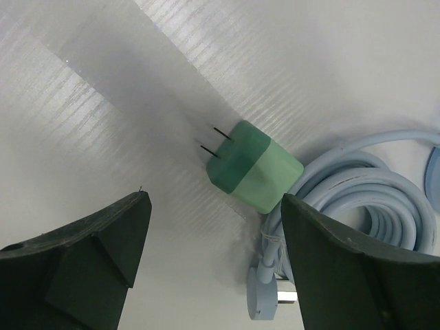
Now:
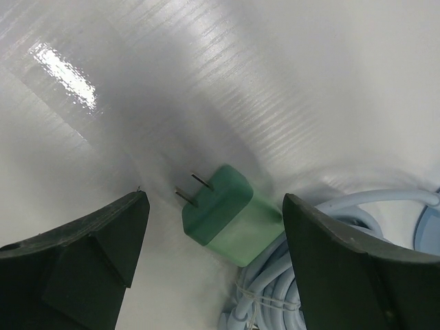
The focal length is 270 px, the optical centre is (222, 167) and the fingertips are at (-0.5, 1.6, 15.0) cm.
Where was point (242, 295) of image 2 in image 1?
[267, 243]
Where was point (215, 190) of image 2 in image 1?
[235, 142]
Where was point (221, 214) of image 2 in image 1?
[243, 162]
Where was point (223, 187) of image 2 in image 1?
[242, 140]
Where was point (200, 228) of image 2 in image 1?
[224, 176]
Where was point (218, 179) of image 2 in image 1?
[237, 132]
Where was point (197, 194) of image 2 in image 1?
[220, 146]
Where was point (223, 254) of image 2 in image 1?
[247, 201]
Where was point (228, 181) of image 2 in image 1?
[245, 135]
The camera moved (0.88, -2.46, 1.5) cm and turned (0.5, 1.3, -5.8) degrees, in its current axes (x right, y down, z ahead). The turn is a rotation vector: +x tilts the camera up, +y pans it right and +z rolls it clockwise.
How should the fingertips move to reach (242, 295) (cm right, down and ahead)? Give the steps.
Same point in image 1: (267, 243)
Lens distortion: small
With the camera's turn undone = (267, 243) rotated by (-0.5, -1.3, 5.8) degrees = (253, 249)
Disparity in y = 249 - 295 = -46 px
Pixels from centre = 249 - 167 = 82 px
Depth = (focal length × move down - pixels from centre × move ahead) / disparity = (270 × (-2.46) - 82 × 1.5) / (-46) = (-664.2 - 123) / (-46) = -787.2 / (-46) = 17.1 cm
Right of the camera = (x - centre x) × depth / focal length = (242 - 222) × 17.1 / 270 = 1.3 cm
Down from the camera = (y - centre y) × depth / focal length = (295 - 167) × 17.1 / 270 = 8.1 cm
From the fingertips = (right, down, depth) - fingertips = (1.3, 8.1, 17.1) - (-0.5, 1.6, 15.0) = (1.8, 6.5, 2.1) cm
If I closed now, would that point be between the fingertips? no
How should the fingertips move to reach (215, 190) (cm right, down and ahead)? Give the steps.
Same point in image 1: (235, 142)
Lens distortion: small
With the camera's turn undone = (235, 142) rotated by (-0.5, -1.3, 5.8) degrees = (231, 146)
Disparity in y = 146 - 190 = -44 px
Pixels from centre = 146 - 167 = -21 px
Depth = (focal length × move down - pixels from centre × move ahead) / disparity = (270 × (-2.46) - (-21) × 1.5) / (-44) = (-664.2 - (-31.5)) / (-44) = -632.7 / (-44) = 14.4 cm
Right of the camera = (x - centre x) × depth / focal length = (215 - 222) × 14.4 / 270 = -0.4 cm
Down from the camera = (y - centre y) × depth / focal length = (190 - 167) × 14.4 / 270 = 1.2 cm
From the fingertips = (right, down, depth) - fingertips = (-0.4, 1.2, 14.4) - (-0.5, 1.6, 15.0) = (0.1, -0.4, -0.6) cm
If I closed now, would that point be between the fingertips? yes
